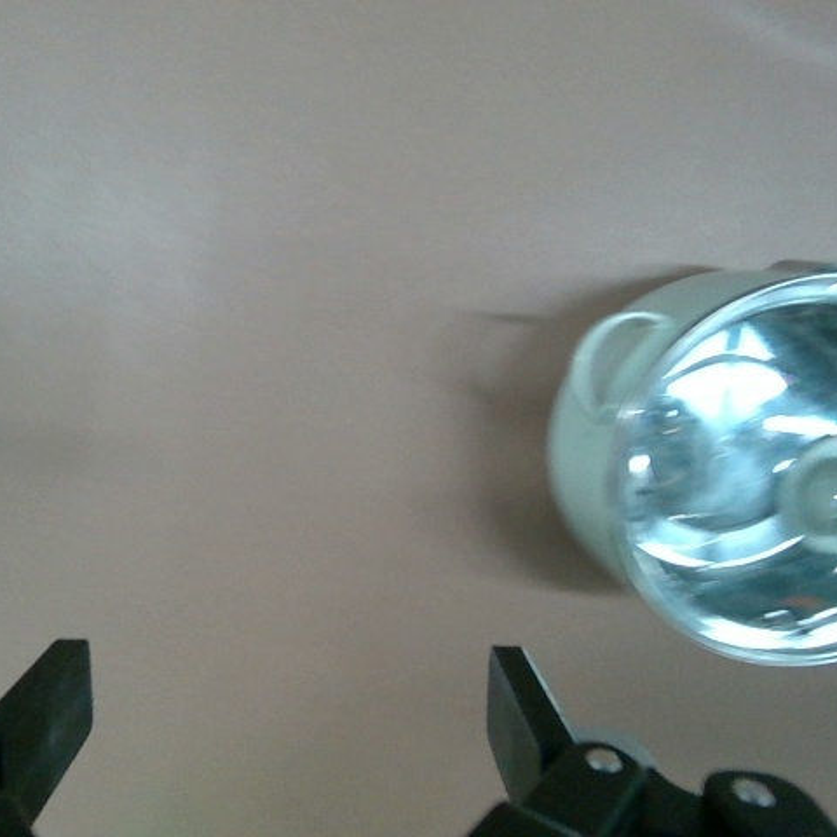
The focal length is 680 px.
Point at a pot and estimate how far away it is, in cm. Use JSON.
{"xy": [729, 471], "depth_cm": 48.7}
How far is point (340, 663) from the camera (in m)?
0.58
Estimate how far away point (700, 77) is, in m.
0.49
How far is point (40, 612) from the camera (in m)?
0.58
